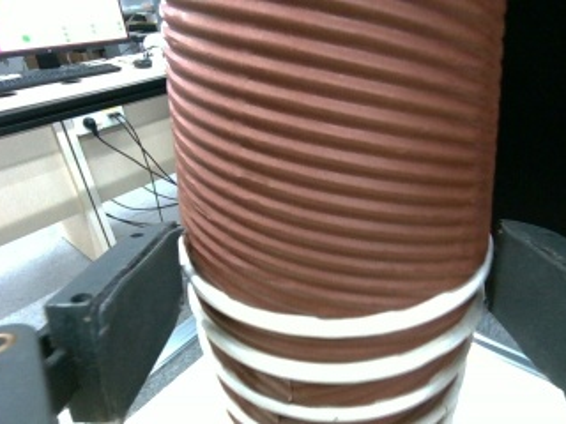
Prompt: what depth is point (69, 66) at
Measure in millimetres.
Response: 1540 millimetres

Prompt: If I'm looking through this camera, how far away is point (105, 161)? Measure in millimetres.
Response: 1411 millimetres

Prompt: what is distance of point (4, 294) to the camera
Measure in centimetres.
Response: 157.5 centimetres

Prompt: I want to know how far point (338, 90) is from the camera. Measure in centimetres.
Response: 5.4 centimetres

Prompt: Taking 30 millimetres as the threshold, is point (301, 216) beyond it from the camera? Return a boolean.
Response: true

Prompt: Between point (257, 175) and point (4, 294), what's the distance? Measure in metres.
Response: 1.898 metres

